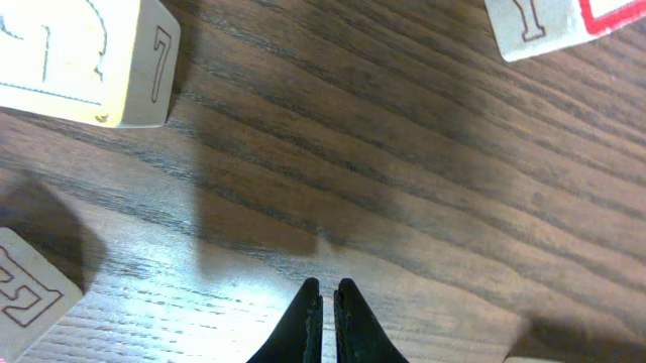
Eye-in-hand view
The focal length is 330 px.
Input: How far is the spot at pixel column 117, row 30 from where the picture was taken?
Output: Around 63 millimeters.
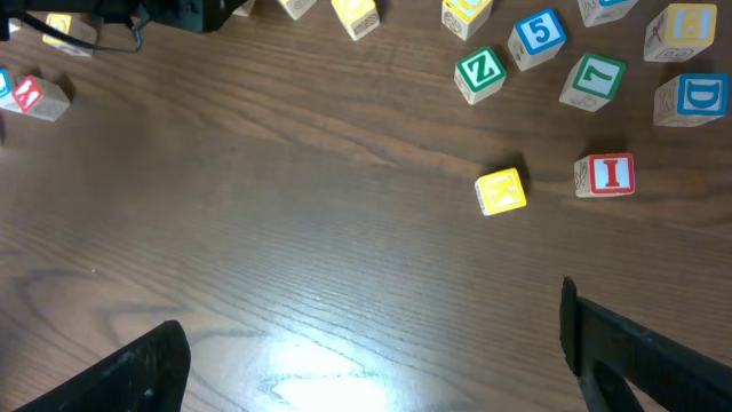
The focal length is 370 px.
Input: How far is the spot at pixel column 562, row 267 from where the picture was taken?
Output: Around 303 millimeters.
